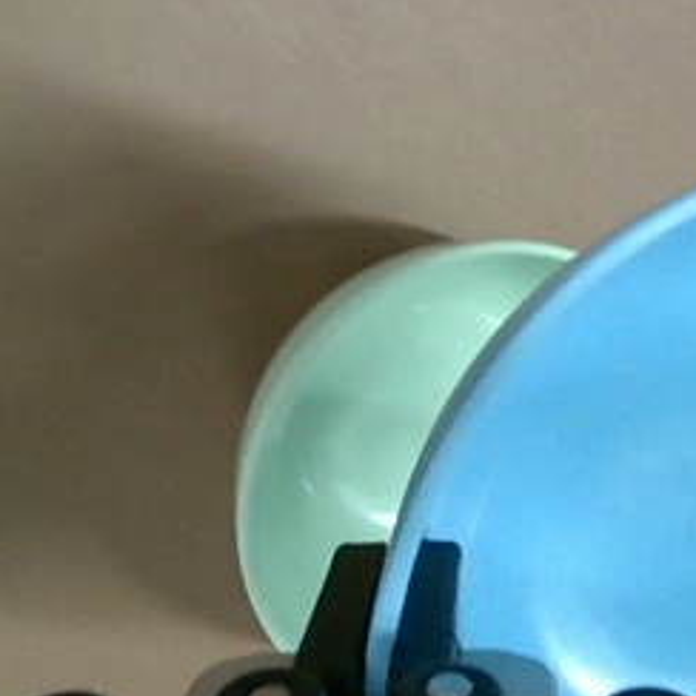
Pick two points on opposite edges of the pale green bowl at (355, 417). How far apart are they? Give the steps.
Actual span ≈ 10.1 cm
Edge pixels: (242, 581), (465, 242)
Span in pixels = √((465 − 242)² + (581 − 242)²) = 406 px
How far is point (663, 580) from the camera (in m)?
0.171
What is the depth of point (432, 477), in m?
0.126
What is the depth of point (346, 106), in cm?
32.1
